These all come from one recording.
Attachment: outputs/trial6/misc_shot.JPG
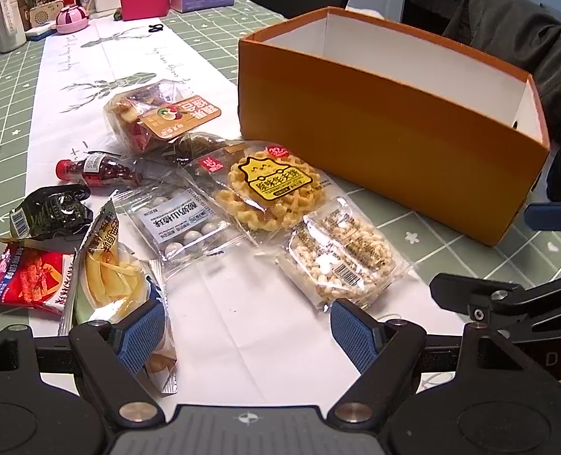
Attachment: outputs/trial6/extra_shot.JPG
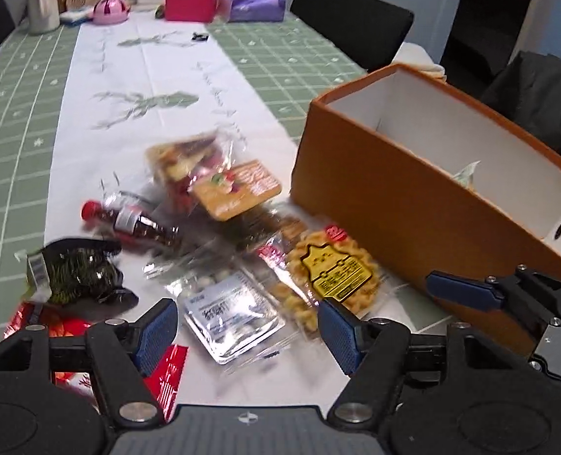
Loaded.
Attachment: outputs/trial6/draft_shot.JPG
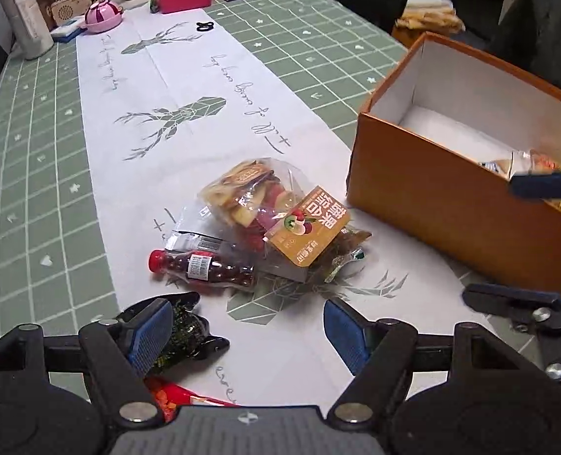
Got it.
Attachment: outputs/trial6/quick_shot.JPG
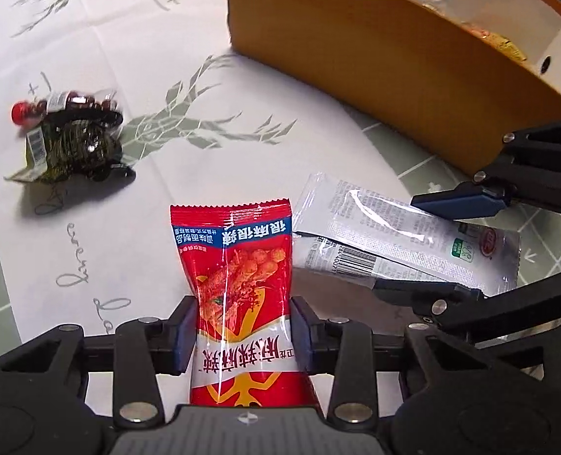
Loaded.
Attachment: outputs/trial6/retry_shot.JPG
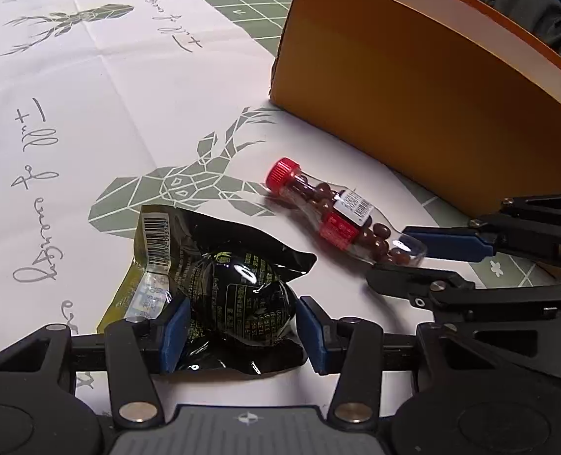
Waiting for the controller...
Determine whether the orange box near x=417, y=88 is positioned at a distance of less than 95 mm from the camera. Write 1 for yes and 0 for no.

0

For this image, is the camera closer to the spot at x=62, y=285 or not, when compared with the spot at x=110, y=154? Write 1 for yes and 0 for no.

1

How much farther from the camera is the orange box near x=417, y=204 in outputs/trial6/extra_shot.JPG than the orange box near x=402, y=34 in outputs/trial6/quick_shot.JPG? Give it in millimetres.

72 mm

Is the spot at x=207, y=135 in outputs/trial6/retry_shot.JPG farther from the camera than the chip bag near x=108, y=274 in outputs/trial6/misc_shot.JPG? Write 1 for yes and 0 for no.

1

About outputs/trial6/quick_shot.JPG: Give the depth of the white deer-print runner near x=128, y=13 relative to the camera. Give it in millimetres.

316 mm

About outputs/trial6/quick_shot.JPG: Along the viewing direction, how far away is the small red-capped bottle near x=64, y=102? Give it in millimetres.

232 mm

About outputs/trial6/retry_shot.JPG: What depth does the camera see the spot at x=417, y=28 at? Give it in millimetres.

183 mm

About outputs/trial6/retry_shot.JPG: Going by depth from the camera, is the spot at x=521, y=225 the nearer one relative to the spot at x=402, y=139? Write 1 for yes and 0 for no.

1

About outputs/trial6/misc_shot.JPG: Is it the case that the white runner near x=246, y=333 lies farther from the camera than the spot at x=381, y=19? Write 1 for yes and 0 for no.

0

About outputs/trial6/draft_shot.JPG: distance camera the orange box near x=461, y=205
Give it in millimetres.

279 mm

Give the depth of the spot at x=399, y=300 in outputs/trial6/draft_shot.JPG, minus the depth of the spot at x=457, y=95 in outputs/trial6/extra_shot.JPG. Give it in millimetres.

-82 mm

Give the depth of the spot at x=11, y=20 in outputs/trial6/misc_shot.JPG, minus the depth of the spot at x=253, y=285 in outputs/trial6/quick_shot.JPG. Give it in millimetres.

454 mm

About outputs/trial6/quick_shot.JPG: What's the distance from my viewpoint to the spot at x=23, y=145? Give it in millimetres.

247 mm

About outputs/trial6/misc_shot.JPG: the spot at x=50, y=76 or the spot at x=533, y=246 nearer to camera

the spot at x=533, y=246

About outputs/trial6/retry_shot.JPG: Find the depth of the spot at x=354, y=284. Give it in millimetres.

199 mm

